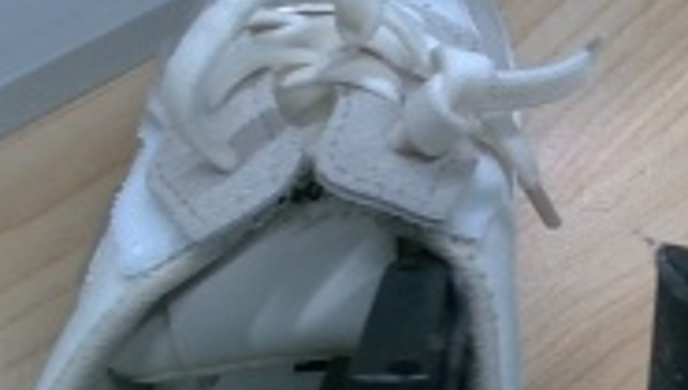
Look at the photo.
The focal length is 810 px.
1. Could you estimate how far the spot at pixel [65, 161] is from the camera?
18.7 cm
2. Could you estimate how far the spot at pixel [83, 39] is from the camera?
19.3 cm
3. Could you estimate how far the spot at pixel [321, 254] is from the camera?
10.0 cm
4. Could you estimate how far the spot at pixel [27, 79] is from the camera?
18.8 cm
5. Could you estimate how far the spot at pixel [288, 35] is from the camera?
10.0 cm
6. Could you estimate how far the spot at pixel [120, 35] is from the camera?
19.5 cm
